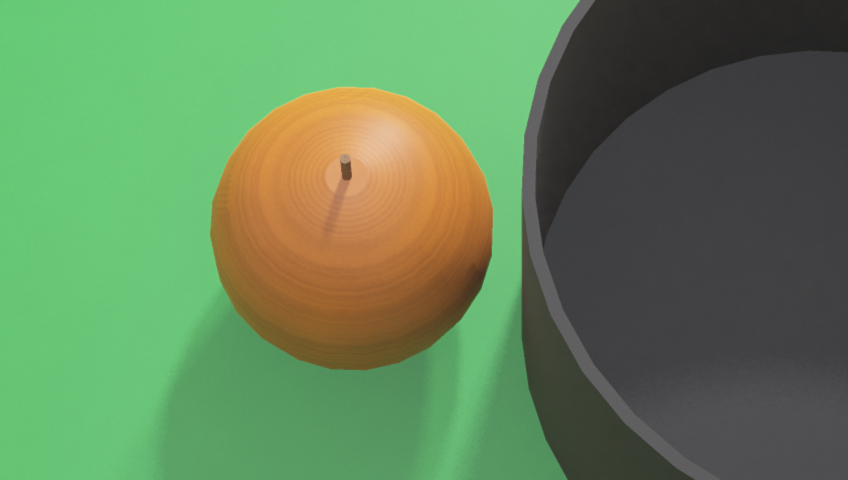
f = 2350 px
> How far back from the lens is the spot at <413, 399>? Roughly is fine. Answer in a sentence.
That's 0.61 meters.
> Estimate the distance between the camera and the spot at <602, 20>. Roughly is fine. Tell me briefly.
Somewhere near 0.56 meters.
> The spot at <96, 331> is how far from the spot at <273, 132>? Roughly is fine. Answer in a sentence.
That's roughly 0.08 meters.
